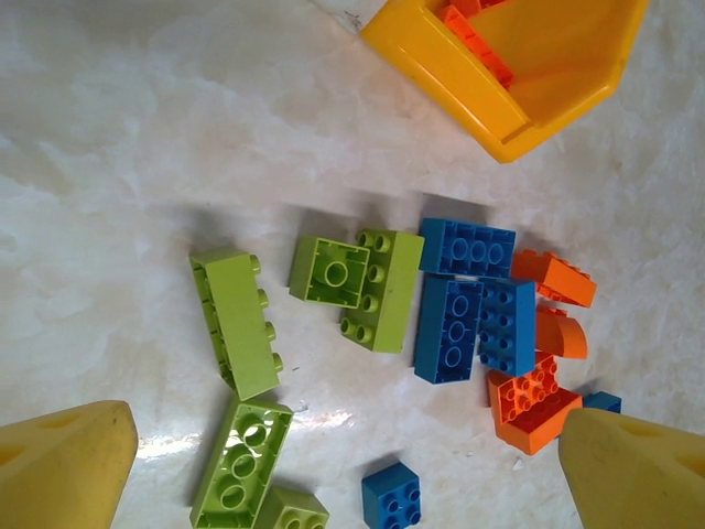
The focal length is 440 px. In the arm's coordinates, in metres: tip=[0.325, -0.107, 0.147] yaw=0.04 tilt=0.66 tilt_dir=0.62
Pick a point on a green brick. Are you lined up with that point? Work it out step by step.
Green brick: pixel (234, 302)
Where the gripper would land if it went straight down: (208, 322)
Gap right in the image: about 0.008 m
Gap up in the image: about 0.010 m
Image right, in the arm's axes = (cos(yaw), sin(yaw)) = (cos(0.04), sin(0.04)) = (0.999, 0.040)
Image up, in the arm's axes = (-sin(yaw), cos(yaw)) = (-0.040, 0.999)
Move = gap right * image right + gap up * image up = 0.008 * (0.999, 0.040) + 0.010 * (-0.040, 0.999) = (0.008, 0.010) m
Goal = tip + move = (0.325, -0.107) + (0.008, 0.010) = (0.333, -0.097) m
Distance to move = sqrt(0.008^2 + 0.010^2) = 0.013 m
Lined up (within 0.02 m)? 0.013 < 0.02, so yes
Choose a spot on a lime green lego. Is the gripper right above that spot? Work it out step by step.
Lime green lego: pixel (376, 325)
Where the gripper would land if it went straight down: (208, 322)
Gap right in the image: about 0.082 m
Gap up in the image: about -0.009 m
Image right, in the arm's axes = (cos(yaw), sin(yaw)) = (cos(0.04), sin(0.04)) = (0.999, 0.040)
Image up, in the arm's axes = (-sin(yaw), cos(yaw)) = (-0.040, 0.999)
Move = gap right * image right + gap up * image up = 0.082 * (0.999, 0.040) + (-0.009) * (-0.040, 0.999) = (0.082, -0.006) m
Goal = tip + move = (0.325, -0.107) + (0.082, -0.006) = (0.407, -0.113) m
Distance to move = sqrt(0.082^2 + (-0.006)^2) = 0.082 m
Lined up (within 0.02 m)? 0.082 >= 0.02, so no
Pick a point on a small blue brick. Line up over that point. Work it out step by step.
Small blue brick: pixel (390, 490)
Where the gripper would land if it went straight down: (208, 322)
Gap right in the image: about 0.105 m
Gap up in the image: about -0.117 m
Image right, in the arm's axes = (cos(yaw), sin(yaw)) = (cos(0.04), sin(0.04)) = (0.999, 0.040)
Image up, in the arm's axes = (-sin(yaw), cos(yaw)) = (-0.040, 0.999)
Move = gap right * image right + gap up * image up = 0.105 * (0.999, 0.040) + (-0.117) * (-0.040, 0.999) = (0.110, -0.113) m
Goal = tip + move = (0.325, -0.107) + (0.110, -0.113) = (0.435, -0.220) m
Distance to move = sqrt(0.110^2 + (-0.113)^2) = 0.158 m
Already lined up (within 0.02 m)? 0.158 >= 0.02, so no
